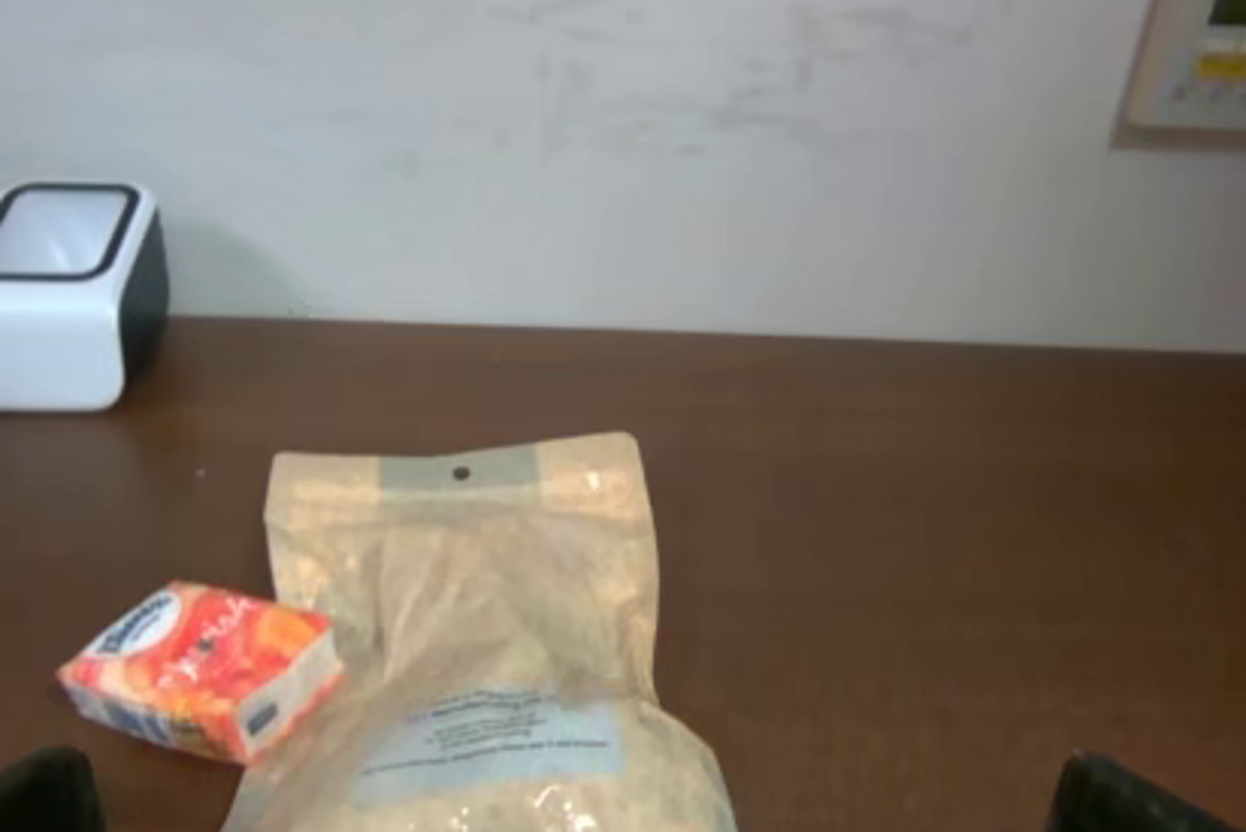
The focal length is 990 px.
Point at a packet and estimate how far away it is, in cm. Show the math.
Location: (210, 667)
Edges: (95, 640), (317, 700)
Apparent span = sqrt((317 - 95)**2 + (700 - 640)**2) = 230 px
Actual span ~ 7.5 cm
Depth = focal length * actual span / apparent span = 990 * 7.5 / 230 = 32.3 cm
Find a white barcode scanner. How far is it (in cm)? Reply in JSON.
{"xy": [49, 313], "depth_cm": 48.3}
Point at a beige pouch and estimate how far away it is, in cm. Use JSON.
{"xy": [488, 797], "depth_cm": 26.4}
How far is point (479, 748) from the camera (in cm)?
27.4
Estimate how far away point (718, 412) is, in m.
0.538
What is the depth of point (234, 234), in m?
0.611
